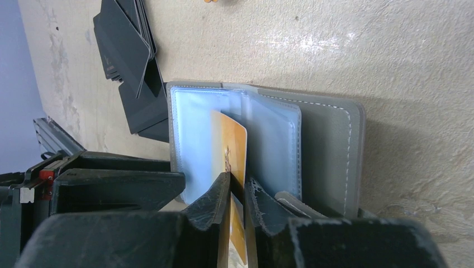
Operator: Tell me how far the end effector's fingertips are from the orange-yellow credit card. [cm]
Robot: ~3.1 cm
Operator: How deep is the card holder at pixel (269, 117) relative to the fingertips, in the gripper's pointing direction? [cm]
Robot: ~1.2 cm
Operator: Checking alignment with the card holder at pixel (269, 117): does the arm go left or right?
Robot: Right
